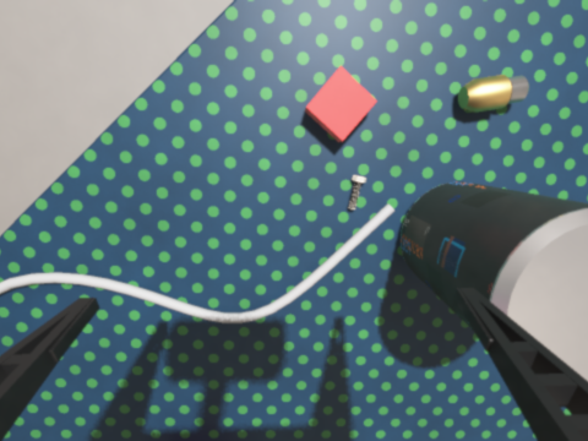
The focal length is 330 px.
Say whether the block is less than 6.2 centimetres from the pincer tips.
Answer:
no
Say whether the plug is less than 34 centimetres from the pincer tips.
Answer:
yes
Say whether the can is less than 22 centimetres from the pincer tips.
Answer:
yes
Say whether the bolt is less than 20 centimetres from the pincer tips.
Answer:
yes
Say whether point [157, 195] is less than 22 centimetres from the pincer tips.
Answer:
yes
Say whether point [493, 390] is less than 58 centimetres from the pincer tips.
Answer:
yes
